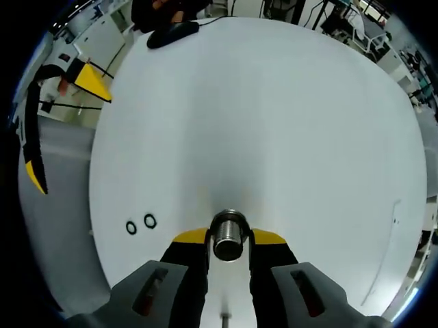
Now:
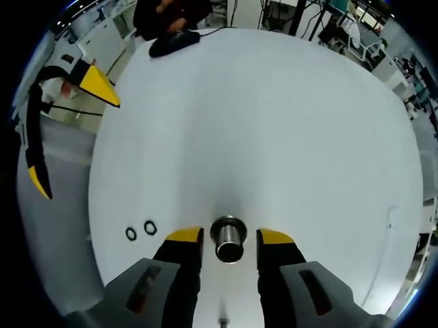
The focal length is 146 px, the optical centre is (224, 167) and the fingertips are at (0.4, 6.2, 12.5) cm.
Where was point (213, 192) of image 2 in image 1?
[213, 185]
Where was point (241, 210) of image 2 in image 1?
[243, 205]
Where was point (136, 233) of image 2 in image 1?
[136, 226]
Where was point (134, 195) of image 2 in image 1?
[133, 188]
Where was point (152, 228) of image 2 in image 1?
[152, 222]
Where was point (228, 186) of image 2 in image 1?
[229, 178]
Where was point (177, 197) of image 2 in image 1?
[176, 190]
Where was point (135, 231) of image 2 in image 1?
[135, 224]
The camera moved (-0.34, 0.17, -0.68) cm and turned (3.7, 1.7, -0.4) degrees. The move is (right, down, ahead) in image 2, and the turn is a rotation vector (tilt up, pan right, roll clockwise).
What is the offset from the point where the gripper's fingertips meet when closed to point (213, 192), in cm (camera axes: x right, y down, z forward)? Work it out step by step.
Same point in image 1: (213, 185)
Lens distortion: small
Without the rotation = (213, 185) rotated by (-3.7, -1.7, 0.4) degrees = (208, 195)
Parallax in x = 208 - 213 = -5 px, too small to triangulate
Depth by eye ≈ 15.7 cm
Right of the camera = (x - centre x) · depth / focal length = (213 - 224) · 15.7 / 146 = -1.2 cm
Down from the camera = (y - centre y) · depth / focal length = (192 - 167) · 15.7 / 146 = 2.7 cm
Offset = (right, down, depth) - fingertips = (-1.2, 2.7, 15.7) - (0.4, 6.2, 12.5) = (-1.6, -3.5, 3.2) cm
Between the fingers? no
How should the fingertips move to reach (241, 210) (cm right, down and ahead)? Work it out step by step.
Same point in image 1: (243, 205)
Lens distortion: small
Without the rotation = (243, 205) rotated by (-3.7, -1.7, 0.4) degrees = (239, 215)
Parallax in y = 215 - 210 = 5 px, too small to triangulate
Depth by eye ≈ 15.2 cm
Right of the camera ≈ 1.8 cm
Down from the camera ≈ 4.7 cm
Offset = (right, down, depth) - fingertips = (1.8, 4.7, 15.2) - (0.4, 6.2, 12.5) = (1.4, -1.5, 2.7) cm
Between the fingers? no
